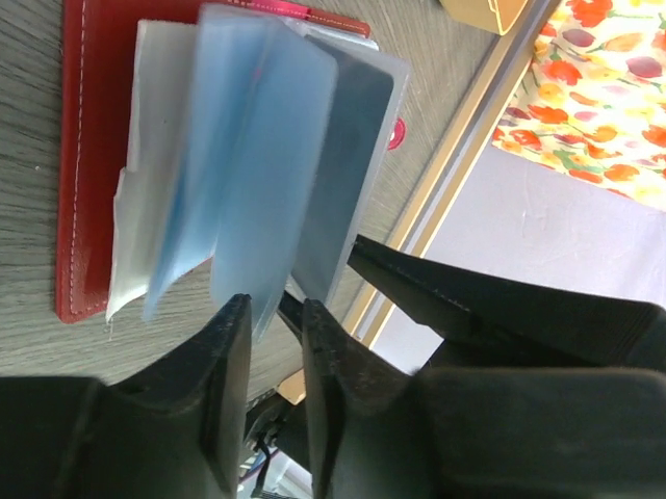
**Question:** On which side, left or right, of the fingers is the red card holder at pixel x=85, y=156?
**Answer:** Left.

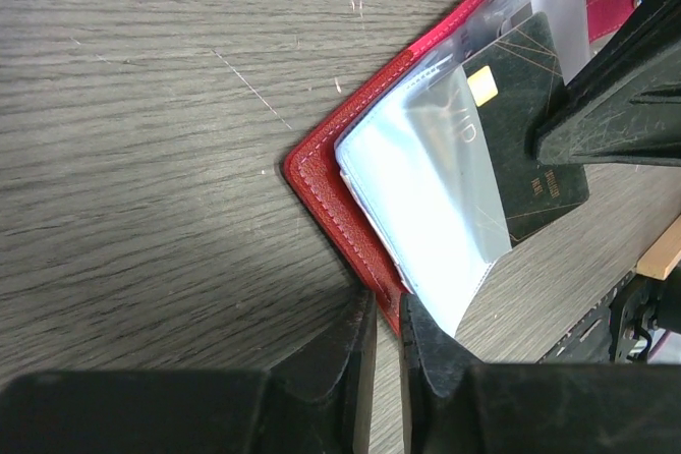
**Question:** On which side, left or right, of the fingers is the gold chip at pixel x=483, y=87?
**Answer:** Right.

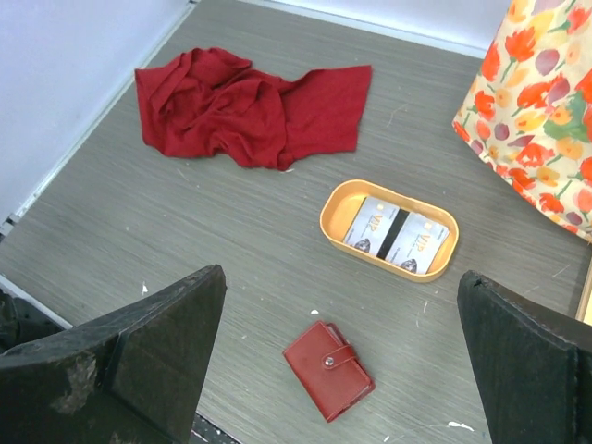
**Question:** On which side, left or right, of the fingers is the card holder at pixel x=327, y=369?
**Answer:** Left.

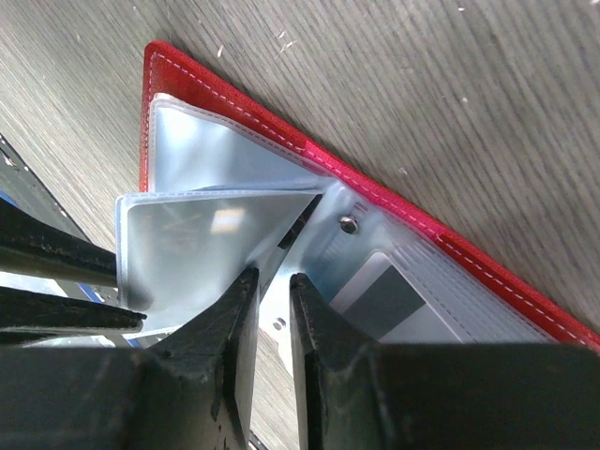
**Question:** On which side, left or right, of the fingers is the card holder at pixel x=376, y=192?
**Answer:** Right.

